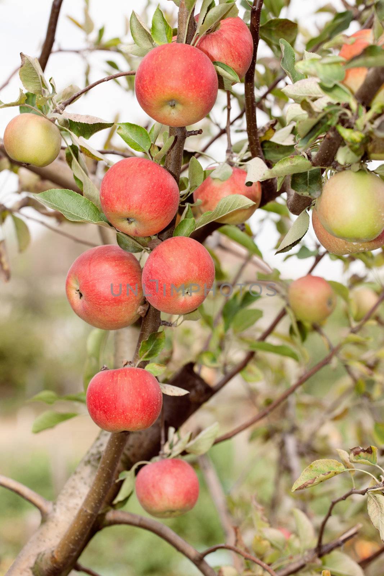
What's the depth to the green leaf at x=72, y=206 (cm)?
61.4 cm

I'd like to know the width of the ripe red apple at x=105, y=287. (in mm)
75 mm

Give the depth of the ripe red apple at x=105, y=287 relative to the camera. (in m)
0.627 m

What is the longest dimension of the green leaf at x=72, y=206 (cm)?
6.8 cm

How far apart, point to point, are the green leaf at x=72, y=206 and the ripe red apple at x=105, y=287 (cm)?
7.6 cm

